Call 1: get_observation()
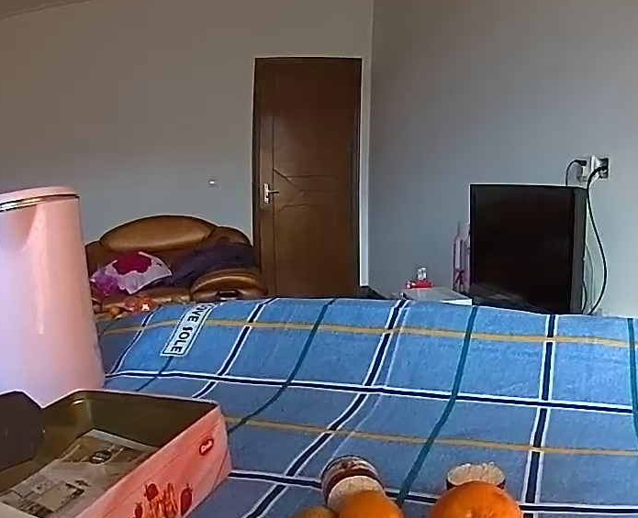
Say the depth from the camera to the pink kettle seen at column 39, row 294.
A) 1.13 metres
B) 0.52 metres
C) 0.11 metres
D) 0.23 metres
B
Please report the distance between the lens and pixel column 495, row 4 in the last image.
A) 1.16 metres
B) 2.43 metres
B
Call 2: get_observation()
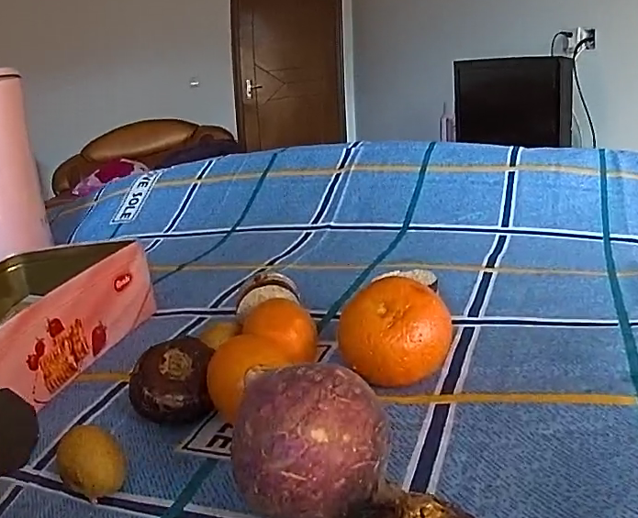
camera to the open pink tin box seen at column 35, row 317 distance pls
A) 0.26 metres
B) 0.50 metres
A
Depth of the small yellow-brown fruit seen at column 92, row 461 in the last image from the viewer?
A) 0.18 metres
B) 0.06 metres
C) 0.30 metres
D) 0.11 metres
A
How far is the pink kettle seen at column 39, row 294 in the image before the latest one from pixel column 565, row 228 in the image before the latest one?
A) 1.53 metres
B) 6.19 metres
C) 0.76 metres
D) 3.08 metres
A
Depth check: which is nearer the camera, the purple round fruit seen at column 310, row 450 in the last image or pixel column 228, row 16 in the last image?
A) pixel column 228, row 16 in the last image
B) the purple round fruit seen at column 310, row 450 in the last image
B
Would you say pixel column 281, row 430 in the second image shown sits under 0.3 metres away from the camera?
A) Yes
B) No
A
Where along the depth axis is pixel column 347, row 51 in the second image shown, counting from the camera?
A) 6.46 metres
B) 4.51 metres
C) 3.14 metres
B
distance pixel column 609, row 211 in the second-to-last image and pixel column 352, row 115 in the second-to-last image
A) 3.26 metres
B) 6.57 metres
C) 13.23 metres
A
